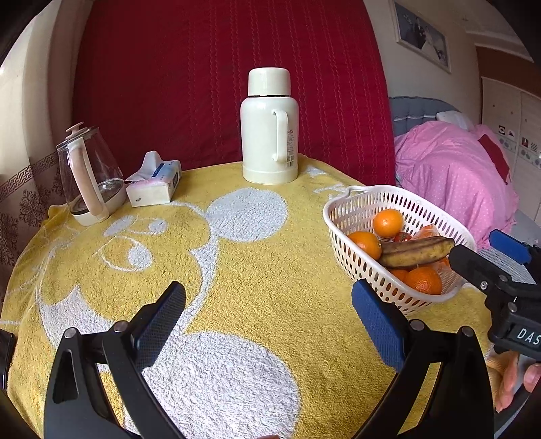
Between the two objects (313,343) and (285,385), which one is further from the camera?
(313,343)

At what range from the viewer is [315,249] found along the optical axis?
0.26 m

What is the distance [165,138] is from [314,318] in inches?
35.86

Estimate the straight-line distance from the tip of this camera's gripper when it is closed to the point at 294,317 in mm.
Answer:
80

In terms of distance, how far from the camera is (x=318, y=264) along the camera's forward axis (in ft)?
0.79

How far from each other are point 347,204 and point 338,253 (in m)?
0.07

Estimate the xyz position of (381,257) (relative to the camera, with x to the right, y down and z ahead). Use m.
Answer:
(0.117, 0.036, 0.190)

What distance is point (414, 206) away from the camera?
240mm

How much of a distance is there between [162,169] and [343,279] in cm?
40.0

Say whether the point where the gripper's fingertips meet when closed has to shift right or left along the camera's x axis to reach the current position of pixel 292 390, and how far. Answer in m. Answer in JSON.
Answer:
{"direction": "right", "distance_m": 0.019}

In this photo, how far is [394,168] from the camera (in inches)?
42.13

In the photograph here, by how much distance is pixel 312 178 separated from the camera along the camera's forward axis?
0.46 metres

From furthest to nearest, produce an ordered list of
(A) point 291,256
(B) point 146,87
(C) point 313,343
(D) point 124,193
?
(B) point 146,87 → (D) point 124,193 → (A) point 291,256 → (C) point 313,343

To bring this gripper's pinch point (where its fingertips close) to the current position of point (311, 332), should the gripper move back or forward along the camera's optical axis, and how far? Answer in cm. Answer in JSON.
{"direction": "forward", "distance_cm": 3.8}

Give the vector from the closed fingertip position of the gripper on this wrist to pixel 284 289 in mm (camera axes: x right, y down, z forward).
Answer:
(17, 36, 81)

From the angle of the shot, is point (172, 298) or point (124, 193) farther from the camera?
point (124, 193)

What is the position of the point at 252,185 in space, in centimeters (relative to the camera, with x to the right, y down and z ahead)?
(-3.4, -7.8, 42.8)

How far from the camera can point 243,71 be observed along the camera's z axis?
76.5cm

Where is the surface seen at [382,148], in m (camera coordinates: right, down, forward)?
(0.660, -0.428, 1.014)

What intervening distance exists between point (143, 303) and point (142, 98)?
93.1 cm

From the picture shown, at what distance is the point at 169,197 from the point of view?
14.56 inches

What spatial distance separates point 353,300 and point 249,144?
37.4 cm

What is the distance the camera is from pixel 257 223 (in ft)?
1.03

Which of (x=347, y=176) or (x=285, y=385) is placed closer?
(x=285, y=385)

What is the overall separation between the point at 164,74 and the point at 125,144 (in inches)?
14.59

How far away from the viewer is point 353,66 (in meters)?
0.84

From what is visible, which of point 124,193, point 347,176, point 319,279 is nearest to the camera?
point 319,279
